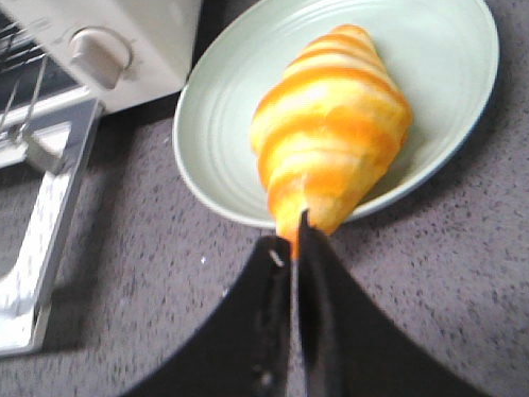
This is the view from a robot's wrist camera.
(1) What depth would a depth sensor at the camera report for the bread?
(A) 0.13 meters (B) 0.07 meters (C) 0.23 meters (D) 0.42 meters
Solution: C
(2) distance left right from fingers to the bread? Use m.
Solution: 0.02 meters right.
